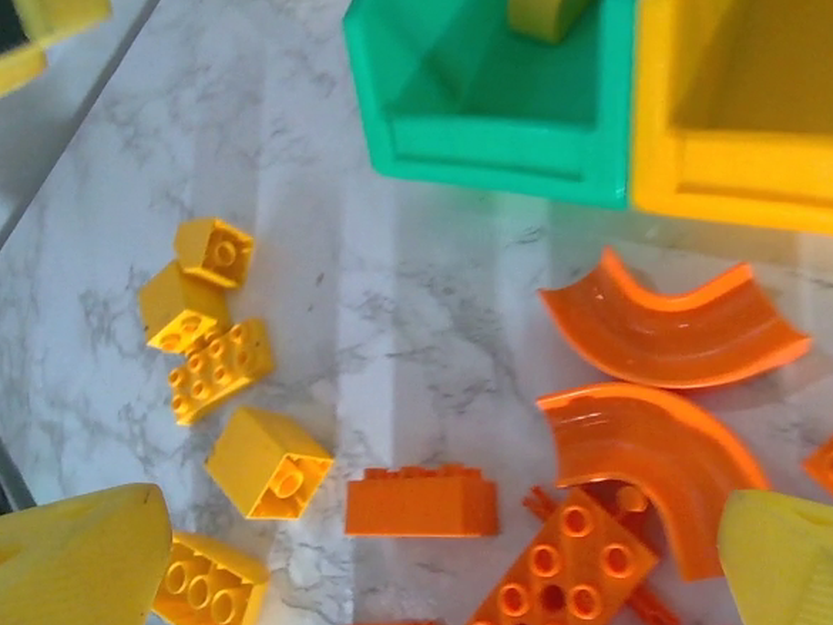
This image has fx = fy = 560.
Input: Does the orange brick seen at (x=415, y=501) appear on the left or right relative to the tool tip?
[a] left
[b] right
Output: [a] left
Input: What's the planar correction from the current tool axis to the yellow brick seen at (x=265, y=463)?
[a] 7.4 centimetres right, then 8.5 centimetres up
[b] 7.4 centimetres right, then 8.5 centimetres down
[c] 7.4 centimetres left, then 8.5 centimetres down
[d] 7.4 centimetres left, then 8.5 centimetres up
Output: [c] 7.4 centimetres left, then 8.5 centimetres down
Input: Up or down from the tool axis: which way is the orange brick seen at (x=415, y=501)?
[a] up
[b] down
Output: [b] down
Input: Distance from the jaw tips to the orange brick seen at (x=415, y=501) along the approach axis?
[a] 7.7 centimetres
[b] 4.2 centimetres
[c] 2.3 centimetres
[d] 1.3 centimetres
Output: [a] 7.7 centimetres
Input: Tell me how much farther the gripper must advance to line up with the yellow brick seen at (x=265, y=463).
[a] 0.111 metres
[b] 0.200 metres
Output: [a] 0.111 metres
